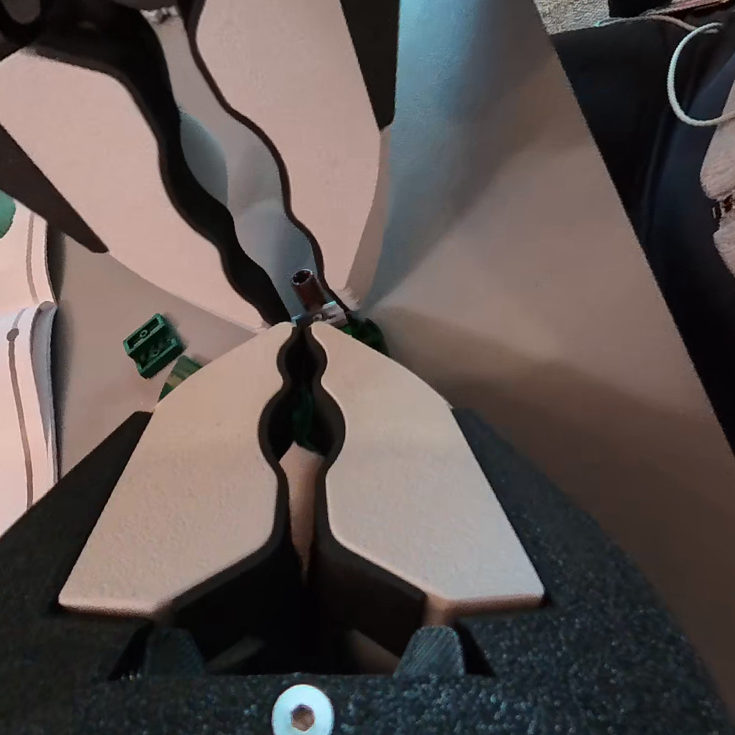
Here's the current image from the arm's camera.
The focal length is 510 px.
Relative to the camera, point 60,666 sits at a depth of five centimetres.
The range from the camera to point 447,561 is seven centimetres.
Point 397,123 sits seventeen centimetres from the camera.
The camera sees point 689,451 at a depth of thirteen centimetres.
